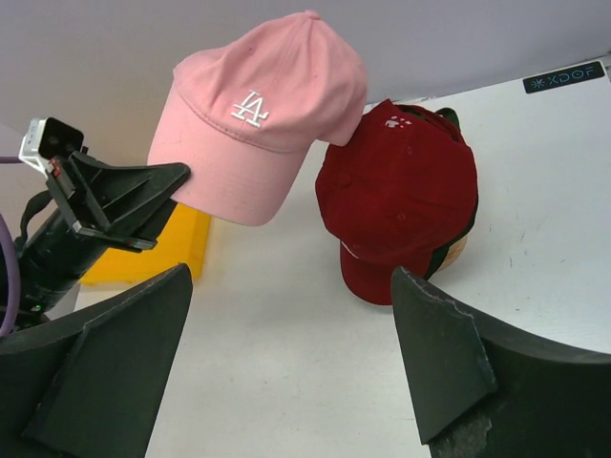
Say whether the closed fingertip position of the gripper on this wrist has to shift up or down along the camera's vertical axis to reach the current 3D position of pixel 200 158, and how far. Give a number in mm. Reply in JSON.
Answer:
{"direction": "up", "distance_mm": 84}

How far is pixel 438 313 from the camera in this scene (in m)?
0.098

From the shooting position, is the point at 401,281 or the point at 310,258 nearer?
the point at 401,281

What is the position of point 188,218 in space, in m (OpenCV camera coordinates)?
(-0.260, -0.037, 0.827)

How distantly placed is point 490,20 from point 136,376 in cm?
69.8

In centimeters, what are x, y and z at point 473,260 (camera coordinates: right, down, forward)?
(25.1, 3.8, 56.0)

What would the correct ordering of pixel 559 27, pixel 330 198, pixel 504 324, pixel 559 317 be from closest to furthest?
pixel 504 324, pixel 330 198, pixel 559 317, pixel 559 27

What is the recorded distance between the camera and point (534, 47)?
62.3cm

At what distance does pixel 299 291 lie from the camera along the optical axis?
2.150 feet

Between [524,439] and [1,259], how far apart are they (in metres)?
0.385

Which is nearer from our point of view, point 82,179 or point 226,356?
point 82,179

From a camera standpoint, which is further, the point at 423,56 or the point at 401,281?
the point at 423,56

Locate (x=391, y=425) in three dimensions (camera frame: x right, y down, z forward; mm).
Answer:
(121, 267, 520)

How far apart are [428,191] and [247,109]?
20.1 cm

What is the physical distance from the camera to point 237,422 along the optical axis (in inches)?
24.01

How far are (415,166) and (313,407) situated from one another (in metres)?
0.397

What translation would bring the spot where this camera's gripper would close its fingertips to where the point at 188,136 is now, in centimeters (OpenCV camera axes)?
(-9.9, -10.4, 18.4)

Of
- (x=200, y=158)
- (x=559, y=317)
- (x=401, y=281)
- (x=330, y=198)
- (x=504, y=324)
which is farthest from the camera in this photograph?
(x=559, y=317)

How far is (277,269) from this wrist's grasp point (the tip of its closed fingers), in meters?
0.545

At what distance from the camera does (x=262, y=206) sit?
0.360 m

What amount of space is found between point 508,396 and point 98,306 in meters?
0.097

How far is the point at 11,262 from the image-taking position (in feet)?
1.027

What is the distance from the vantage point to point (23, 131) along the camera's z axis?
0.853m

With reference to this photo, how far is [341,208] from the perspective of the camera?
430 mm

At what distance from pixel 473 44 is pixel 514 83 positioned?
0.336 feet

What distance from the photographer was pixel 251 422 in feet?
1.970

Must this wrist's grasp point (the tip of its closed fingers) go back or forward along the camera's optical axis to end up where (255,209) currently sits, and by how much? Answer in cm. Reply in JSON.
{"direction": "forward", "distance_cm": 20.7}
